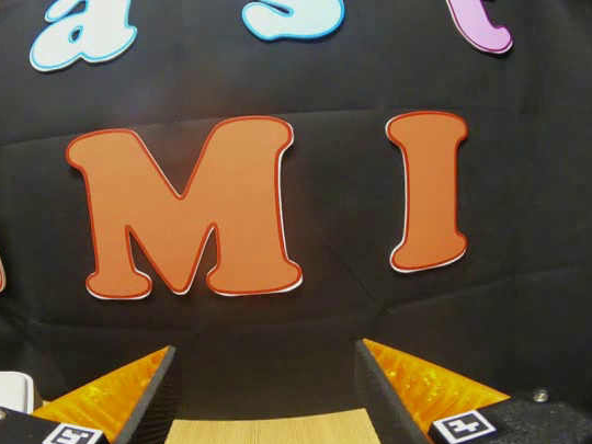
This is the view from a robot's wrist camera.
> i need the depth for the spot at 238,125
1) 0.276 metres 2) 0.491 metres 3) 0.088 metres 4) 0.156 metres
2)
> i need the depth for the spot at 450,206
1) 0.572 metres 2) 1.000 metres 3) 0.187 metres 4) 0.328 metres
1)
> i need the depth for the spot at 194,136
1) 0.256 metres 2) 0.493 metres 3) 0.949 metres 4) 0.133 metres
2)
